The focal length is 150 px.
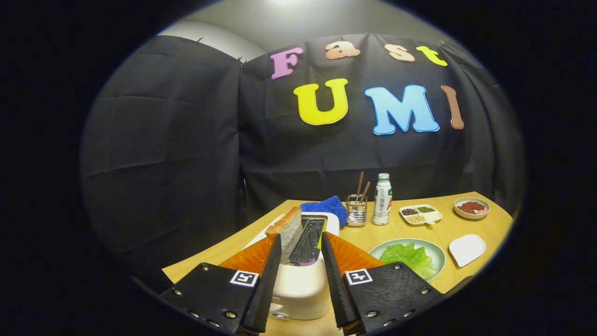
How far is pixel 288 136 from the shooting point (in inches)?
32.62

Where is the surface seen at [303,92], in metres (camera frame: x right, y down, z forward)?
(0.005, -0.533, 0.758)

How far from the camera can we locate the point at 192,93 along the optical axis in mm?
574

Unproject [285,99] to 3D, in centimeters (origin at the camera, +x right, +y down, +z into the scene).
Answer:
(-10.2, -50.5, 80.2)

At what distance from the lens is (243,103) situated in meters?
0.900

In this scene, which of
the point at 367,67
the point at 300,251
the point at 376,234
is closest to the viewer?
the point at 300,251

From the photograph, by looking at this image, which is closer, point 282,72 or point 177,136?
point 177,136

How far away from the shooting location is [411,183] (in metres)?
0.628

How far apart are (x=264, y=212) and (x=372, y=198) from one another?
680mm

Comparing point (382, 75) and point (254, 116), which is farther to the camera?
point (254, 116)

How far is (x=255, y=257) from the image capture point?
9.2 centimetres

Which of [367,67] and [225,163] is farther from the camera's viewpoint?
[225,163]

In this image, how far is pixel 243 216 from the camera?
0.993 m

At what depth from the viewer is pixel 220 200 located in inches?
32.23

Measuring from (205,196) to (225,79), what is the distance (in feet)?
2.992

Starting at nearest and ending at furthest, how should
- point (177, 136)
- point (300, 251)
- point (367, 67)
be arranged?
point (300, 251)
point (177, 136)
point (367, 67)

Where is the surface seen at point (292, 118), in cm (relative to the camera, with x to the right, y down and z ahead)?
(-5.7, -35.8, 80.3)

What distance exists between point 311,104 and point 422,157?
2.182 feet

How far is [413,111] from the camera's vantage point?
545 mm

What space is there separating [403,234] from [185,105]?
3.836 feet

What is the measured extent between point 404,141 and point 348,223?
0.515 m

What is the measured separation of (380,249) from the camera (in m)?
0.302
